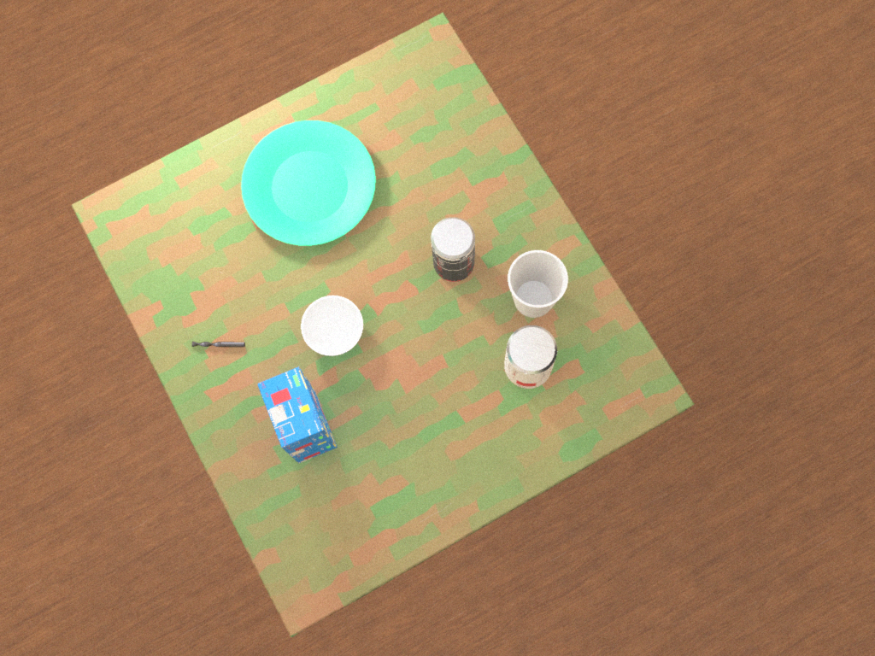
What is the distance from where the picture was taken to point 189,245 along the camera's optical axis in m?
1.76

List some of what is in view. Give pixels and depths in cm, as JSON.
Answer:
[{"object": "plate", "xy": [308, 183], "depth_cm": 177.9}, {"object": "bowl", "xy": [331, 325], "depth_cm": 171.6}]

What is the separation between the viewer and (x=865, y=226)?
8.843ft

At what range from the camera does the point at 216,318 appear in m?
1.73

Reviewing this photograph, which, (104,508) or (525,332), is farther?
(104,508)

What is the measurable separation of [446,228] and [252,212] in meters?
0.34

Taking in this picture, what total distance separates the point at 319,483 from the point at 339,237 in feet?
1.30

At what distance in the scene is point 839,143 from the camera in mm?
2754

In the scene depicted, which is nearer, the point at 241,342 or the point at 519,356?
the point at 519,356

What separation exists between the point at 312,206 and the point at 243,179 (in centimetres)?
11.8

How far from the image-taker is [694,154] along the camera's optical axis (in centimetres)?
275.7

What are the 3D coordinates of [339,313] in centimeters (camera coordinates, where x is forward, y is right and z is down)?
(171.9, -15.4, -2.2)

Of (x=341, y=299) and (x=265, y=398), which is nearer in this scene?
(x=265, y=398)

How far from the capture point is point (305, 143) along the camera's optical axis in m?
1.79

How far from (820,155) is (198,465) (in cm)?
171.7

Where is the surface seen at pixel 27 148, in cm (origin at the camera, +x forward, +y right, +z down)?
(281.0, -105.6, -46.4)

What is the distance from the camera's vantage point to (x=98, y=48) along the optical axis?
9.445 ft

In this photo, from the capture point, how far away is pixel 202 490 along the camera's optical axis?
2.57m
